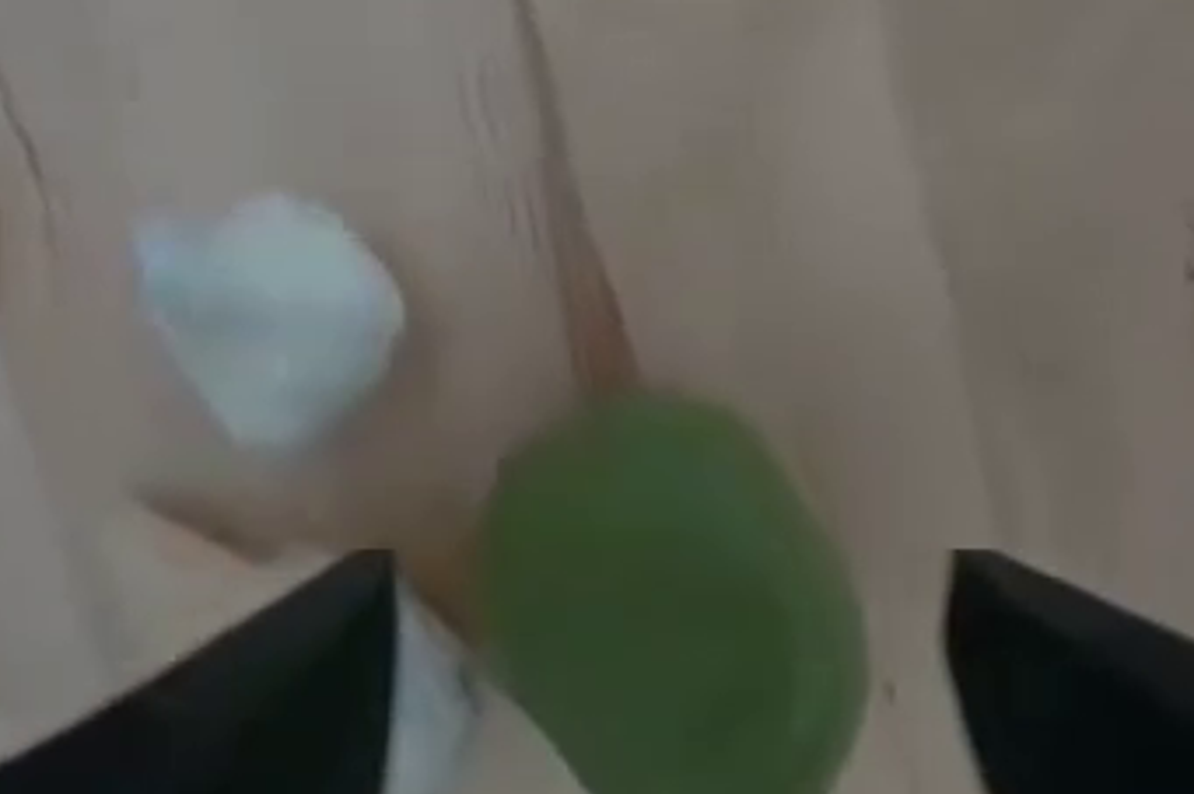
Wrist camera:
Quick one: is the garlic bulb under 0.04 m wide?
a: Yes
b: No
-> a
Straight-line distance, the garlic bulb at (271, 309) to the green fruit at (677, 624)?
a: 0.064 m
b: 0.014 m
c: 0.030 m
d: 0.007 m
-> a
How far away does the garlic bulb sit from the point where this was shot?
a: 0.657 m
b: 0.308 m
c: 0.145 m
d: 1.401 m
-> c
